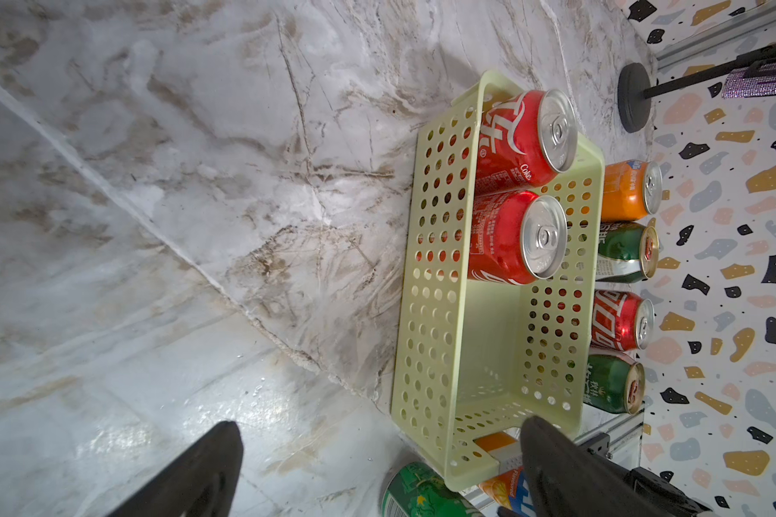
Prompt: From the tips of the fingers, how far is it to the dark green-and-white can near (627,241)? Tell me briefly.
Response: Looks like 36.1 centimeters.

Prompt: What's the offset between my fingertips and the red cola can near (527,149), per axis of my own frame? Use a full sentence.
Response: Head 10.3 centimeters to the right, 6.6 centimeters up and 15.5 centimeters forward.

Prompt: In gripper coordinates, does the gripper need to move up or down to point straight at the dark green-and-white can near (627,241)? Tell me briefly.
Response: Move the gripper down.

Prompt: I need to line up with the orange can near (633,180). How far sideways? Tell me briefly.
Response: From here, 27.2 centimeters to the right.

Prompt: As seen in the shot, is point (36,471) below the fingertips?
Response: Yes.

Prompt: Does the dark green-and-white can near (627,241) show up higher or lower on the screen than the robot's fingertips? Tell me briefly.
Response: The dark green-and-white can near (627,241) is higher in the camera image.

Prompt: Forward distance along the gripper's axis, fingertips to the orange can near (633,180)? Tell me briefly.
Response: 25.6 centimeters.

